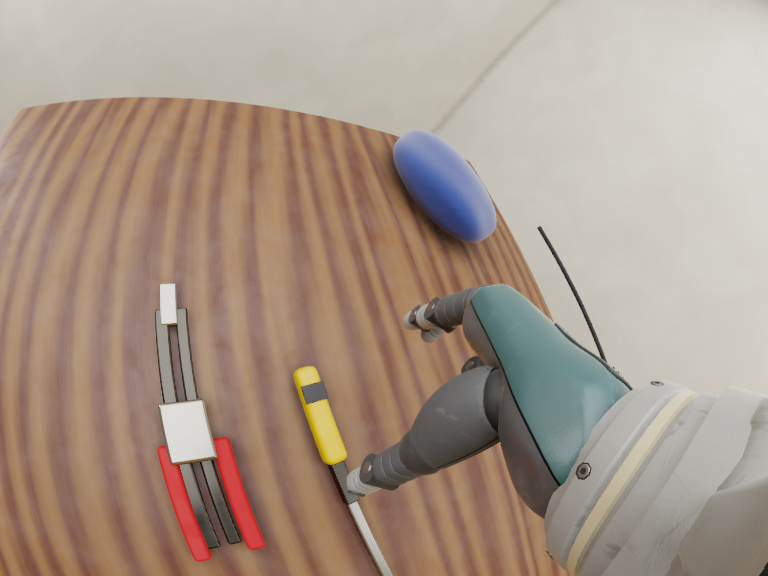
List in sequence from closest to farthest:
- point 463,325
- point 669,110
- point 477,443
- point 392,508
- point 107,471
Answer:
point 477,443, point 463,325, point 107,471, point 392,508, point 669,110

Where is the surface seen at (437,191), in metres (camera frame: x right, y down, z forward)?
(0.095, -0.171, 0.510)

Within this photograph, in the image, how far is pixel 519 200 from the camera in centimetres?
145.4

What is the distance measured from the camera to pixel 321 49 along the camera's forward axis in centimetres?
113.0

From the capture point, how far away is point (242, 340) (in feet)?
0.990

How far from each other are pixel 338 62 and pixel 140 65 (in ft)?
3.274

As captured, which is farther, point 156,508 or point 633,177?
point 633,177

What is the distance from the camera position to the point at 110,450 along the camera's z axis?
17.1 centimetres

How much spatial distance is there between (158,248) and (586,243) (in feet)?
4.956

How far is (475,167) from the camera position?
166.6cm

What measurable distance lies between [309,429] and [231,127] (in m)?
0.492

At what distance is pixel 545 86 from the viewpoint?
1.202 m

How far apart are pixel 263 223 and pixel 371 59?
1418mm

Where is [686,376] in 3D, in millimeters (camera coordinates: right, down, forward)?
(1275, 373, 773)

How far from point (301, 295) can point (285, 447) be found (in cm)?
18.3

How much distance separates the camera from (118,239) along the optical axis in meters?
0.260

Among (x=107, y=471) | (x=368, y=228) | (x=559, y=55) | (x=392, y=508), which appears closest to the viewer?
(x=107, y=471)

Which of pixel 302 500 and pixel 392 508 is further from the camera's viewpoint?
pixel 392 508

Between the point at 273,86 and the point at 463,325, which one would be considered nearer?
the point at 463,325

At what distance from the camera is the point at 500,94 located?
1.439 meters

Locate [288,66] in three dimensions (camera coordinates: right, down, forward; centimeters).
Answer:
(-47.2, -109.5, 116.1)

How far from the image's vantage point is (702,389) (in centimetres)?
69.9

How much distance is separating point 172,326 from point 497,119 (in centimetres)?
182.7
